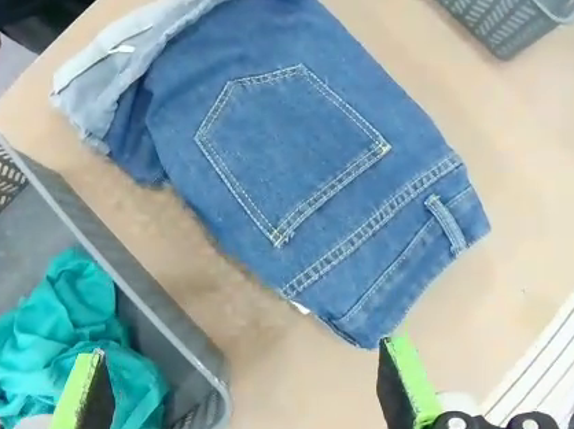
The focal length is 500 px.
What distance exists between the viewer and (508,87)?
19.38 inches

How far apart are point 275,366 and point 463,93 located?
33.5cm

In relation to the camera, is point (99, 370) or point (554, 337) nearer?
point (99, 370)

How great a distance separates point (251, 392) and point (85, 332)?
0.170 meters

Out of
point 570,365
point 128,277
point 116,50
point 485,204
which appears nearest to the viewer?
point 128,277

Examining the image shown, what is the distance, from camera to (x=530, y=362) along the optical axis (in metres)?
0.614

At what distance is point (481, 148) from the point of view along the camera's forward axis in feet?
1.595

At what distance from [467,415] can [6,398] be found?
40.3 cm

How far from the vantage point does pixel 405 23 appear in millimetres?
493

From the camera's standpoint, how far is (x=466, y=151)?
1.592 ft

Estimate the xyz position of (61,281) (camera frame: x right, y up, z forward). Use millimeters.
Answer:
(-199, -62, 407)

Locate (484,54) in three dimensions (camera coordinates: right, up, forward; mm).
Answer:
(218, 171, 494)

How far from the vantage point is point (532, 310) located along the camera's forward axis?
47.6 cm

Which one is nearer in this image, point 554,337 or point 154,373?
point 154,373

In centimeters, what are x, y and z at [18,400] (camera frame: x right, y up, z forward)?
(-21.1, -15.4, 33.9)

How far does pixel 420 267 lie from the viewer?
0.406 m

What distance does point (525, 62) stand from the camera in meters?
0.495

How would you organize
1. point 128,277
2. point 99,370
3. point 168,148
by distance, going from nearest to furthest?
point 99,370, point 128,277, point 168,148

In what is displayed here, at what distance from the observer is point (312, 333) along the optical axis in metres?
0.466

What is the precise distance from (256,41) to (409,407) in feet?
1.251

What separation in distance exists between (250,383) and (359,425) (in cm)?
11.7

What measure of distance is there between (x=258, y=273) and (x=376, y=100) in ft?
0.594

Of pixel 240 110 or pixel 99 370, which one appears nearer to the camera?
pixel 99 370
